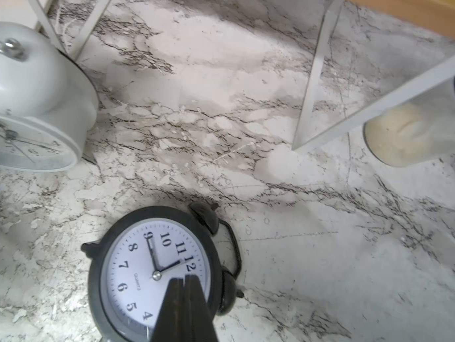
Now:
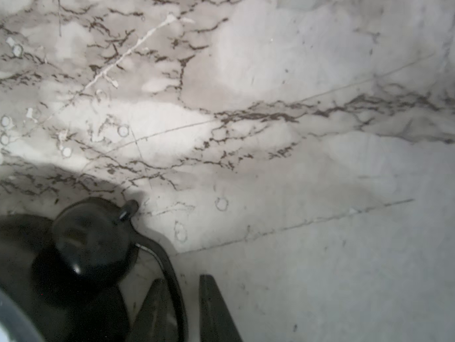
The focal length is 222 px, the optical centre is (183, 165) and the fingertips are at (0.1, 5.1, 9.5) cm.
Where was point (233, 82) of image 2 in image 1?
[274, 173]
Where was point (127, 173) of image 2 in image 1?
[227, 200]
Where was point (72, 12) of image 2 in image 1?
[212, 129]
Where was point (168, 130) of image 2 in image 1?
[246, 185]
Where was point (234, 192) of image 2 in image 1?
[271, 216]
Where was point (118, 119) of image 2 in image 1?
[226, 176]
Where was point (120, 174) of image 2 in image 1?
[224, 200]
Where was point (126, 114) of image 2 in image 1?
[229, 175]
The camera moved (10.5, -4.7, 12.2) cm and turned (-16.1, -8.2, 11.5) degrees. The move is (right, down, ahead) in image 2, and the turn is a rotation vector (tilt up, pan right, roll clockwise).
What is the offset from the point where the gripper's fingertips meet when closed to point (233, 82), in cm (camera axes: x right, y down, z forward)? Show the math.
Same point in image 1: (274, 173)
Lens distortion: small
Corrected for the turn = (274, 173) rotated by (16.1, 8.2, -11.5) degrees = (312, 84)
Parallax in x = 312 - 233 = 79 px
Pixels from centre = 312 - 183 = 129 px
Depth = (focal length * move right - pixels from centre * move ahead) / parallax = (222 * 10.5 - 129 * 12.2) / 79 = (2331 - 1573.8) / 79 = 757.2 / 79 = 9.6 cm
Right of the camera ~ 2.2 cm
Down from the camera ~ -3.3 cm
From the fingertips = (right, down, depth) - fingertips = (2.2, -3.3, 9.6) - (0.1, 5.1, 9.5) = (2.1, -8.4, 0.1) cm
Would the fingertips close on that exact spot? no
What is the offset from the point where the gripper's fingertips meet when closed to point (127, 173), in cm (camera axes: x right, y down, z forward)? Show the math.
Same point in image 1: (227, 200)
Lens distortion: small
Corrected for the turn = (227, 200) rotated by (16.1, 8.2, -11.5) degrees = (261, 124)
Parallax in x = 261 - 127 = 134 px
Pixels from centre = 261 - 183 = 78 px
Depth = (focal length * move right - pixels from centre * move ahead) / parallax = (222 * 10.5 - 78 * 12.2) / 134 = (2331 - 951.6) / 134 = 1379.4 / 134 = 10.3 cm
Right of the camera = (x - centre x) * depth / focal length = (127 - 183) * 10.3 / 222 = -2.6 cm
Down from the camera = (y - centre y) * depth / focal length = (173 - 165) * 10.3 / 222 = 0.4 cm
From the fingertips = (right, down, depth) - fingertips = (-2.6, 0.4, 10.3) - (0.1, 5.1, 9.5) = (-2.7, -4.7, 0.8) cm
Would the fingertips close on that exact spot? no
